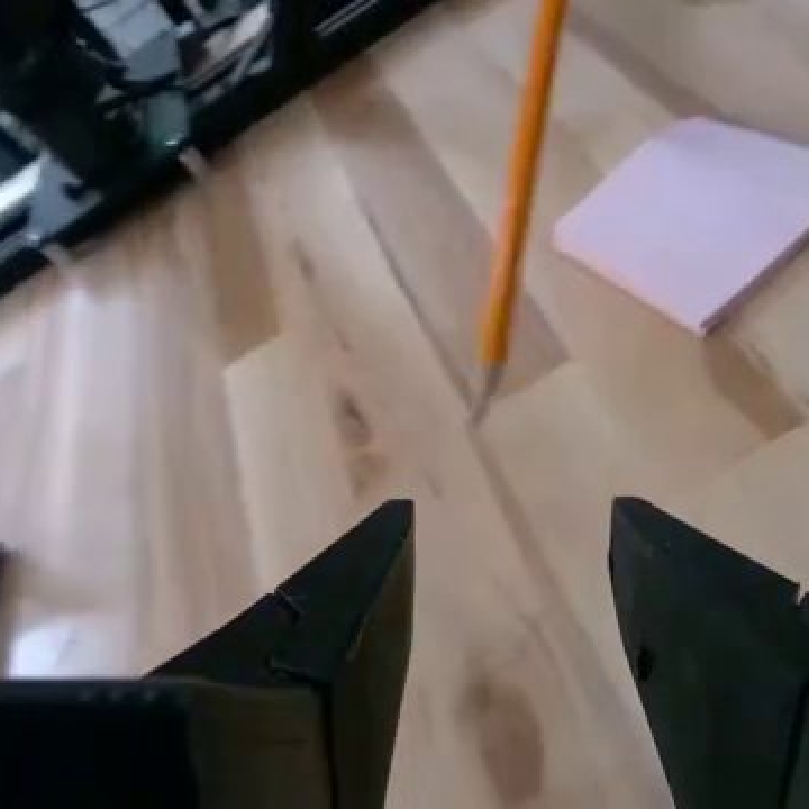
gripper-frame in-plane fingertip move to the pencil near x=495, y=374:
0.3cm to the right / 2.2cm down
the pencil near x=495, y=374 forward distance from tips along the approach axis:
15.6cm
